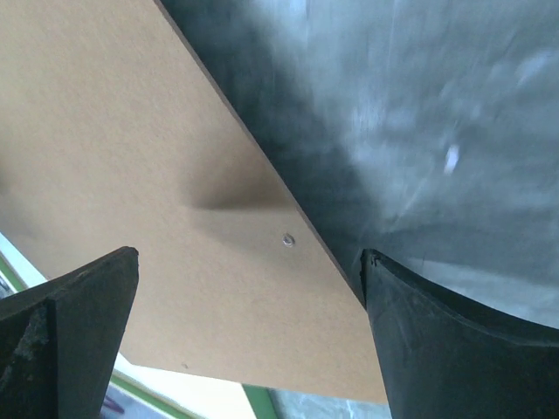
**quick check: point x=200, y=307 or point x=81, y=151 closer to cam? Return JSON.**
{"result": "point x=81, y=151"}

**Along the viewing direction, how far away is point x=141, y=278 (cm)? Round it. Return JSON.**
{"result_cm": 24}

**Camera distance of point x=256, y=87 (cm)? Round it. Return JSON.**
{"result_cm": 14}

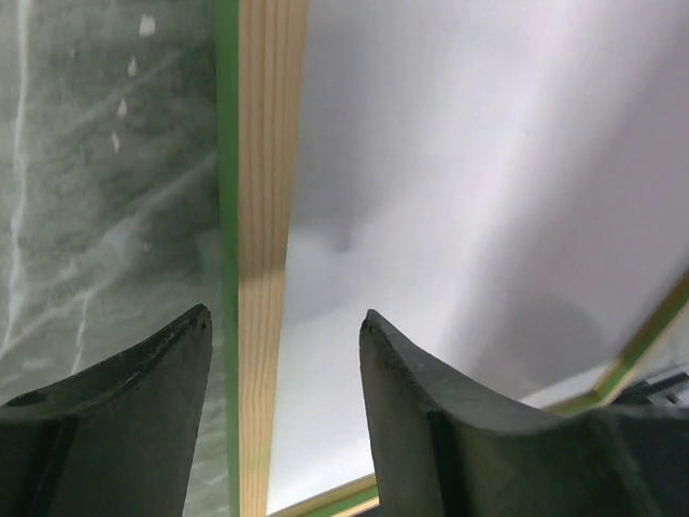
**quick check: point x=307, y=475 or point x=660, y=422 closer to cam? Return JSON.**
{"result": "point x=660, y=422"}

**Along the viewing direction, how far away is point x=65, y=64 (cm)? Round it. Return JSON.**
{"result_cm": 10}

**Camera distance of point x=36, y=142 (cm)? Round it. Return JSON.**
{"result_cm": 11}

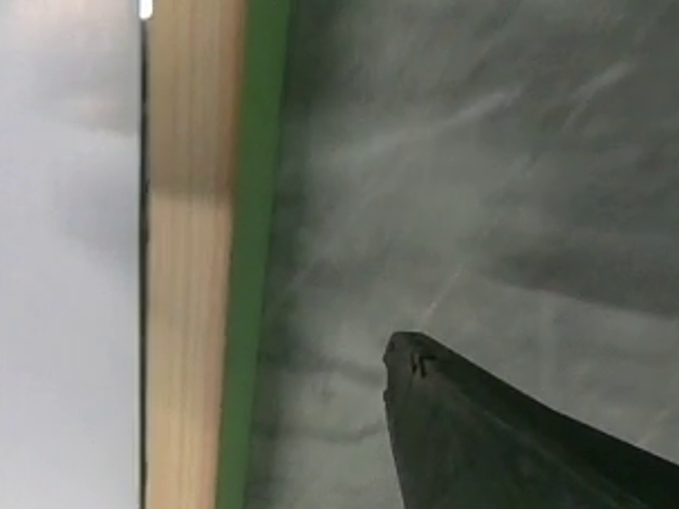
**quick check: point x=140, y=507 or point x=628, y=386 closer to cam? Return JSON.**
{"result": "point x=628, y=386"}

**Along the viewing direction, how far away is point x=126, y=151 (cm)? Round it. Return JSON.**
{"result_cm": 18}

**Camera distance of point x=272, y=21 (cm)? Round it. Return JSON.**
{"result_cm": 15}

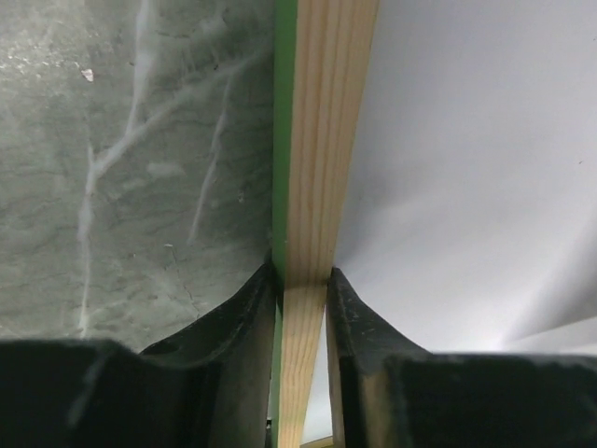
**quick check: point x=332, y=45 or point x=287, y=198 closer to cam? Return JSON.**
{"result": "point x=332, y=45"}

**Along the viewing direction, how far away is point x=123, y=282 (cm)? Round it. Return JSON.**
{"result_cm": 14}

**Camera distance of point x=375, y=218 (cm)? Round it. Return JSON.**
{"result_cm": 14}

